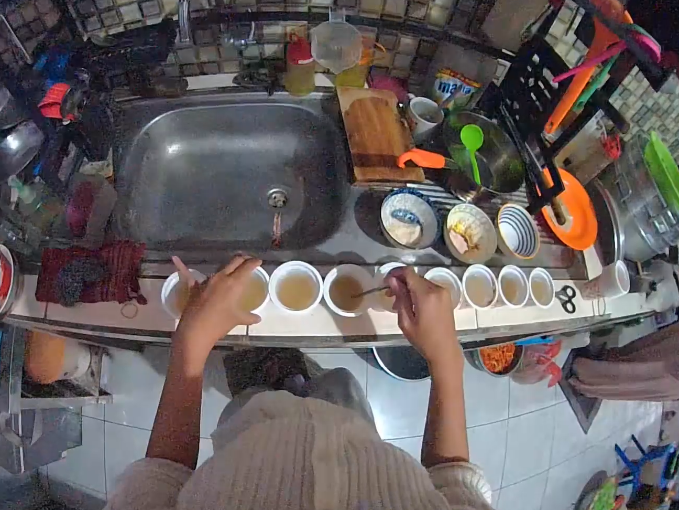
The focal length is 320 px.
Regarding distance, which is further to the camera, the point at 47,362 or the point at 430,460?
the point at 47,362

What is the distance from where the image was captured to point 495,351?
4.581 ft

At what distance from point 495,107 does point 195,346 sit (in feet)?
2.49

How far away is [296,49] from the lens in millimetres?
587

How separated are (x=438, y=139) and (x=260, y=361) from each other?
1105mm

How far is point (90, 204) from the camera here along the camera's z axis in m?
0.47

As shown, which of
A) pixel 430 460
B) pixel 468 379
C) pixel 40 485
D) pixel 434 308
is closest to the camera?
pixel 434 308

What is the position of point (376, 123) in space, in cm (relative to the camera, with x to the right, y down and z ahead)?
(8.3, -25.9, 60.4)

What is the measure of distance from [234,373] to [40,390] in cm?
81.2

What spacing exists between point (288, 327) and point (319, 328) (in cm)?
4.7

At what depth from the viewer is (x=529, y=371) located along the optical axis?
1.37 m

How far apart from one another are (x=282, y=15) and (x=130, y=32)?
35.0 cm

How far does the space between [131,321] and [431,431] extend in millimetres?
490

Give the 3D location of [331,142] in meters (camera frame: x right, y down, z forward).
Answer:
(-0.011, -0.236, 0.655)

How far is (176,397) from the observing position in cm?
30.2

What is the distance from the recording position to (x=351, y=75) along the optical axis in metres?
0.66

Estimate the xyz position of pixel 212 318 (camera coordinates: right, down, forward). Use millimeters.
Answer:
(-136, 70, 326)

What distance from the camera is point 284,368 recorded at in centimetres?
129.1

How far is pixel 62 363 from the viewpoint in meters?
0.82

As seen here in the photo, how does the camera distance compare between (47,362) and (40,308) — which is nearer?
(40,308)

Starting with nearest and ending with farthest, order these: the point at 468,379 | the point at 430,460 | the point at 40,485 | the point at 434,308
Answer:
the point at 434,308 < the point at 430,460 < the point at 40,485 < the point at 468,379

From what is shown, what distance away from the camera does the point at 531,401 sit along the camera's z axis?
136.6 centimetres
